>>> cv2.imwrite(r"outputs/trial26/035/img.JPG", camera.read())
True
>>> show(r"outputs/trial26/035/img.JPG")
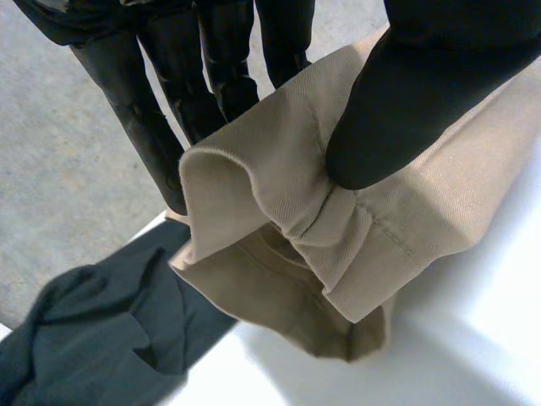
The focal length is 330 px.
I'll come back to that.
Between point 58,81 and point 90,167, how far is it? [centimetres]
14.9cm

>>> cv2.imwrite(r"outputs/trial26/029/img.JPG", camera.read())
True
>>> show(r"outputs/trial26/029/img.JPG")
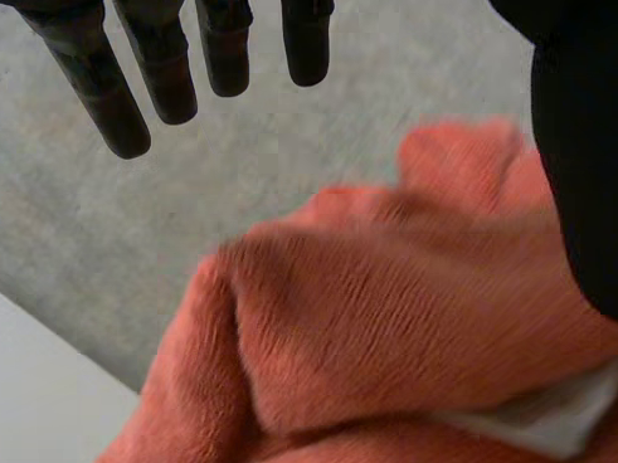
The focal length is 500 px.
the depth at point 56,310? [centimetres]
52.6cm

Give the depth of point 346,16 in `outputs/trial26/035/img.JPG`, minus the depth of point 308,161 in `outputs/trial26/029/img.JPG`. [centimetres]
19.7cm

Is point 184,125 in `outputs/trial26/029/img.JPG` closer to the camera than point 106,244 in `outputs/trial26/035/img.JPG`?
yes

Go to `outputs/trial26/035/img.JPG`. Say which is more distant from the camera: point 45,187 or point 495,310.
point 45,187

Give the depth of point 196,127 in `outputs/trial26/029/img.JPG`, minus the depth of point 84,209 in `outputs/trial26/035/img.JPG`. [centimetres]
-8.7cm

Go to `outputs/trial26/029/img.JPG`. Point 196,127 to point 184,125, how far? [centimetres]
1.3cm

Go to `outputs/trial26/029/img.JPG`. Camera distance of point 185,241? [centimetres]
53.0cm

